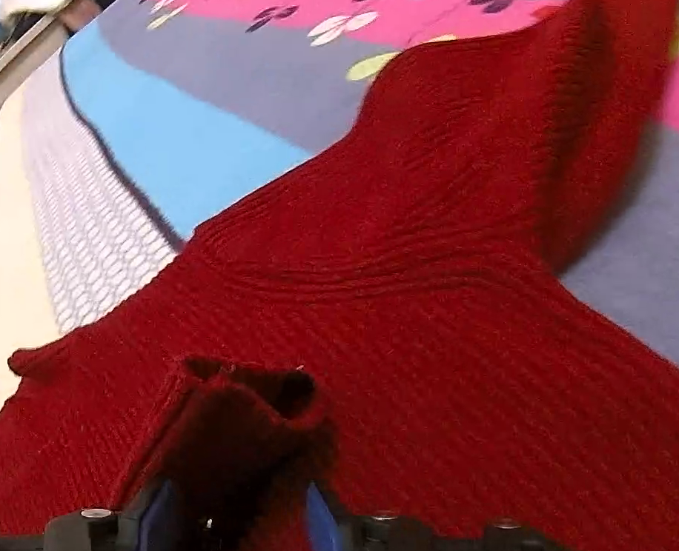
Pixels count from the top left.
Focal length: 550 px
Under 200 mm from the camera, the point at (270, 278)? nope
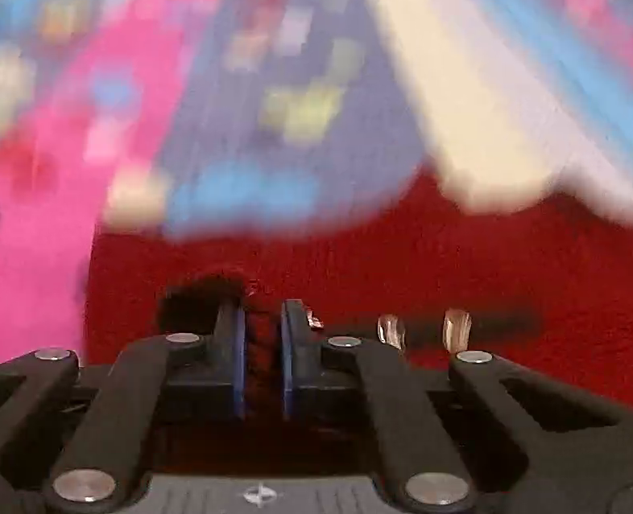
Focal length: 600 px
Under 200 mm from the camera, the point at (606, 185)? nope
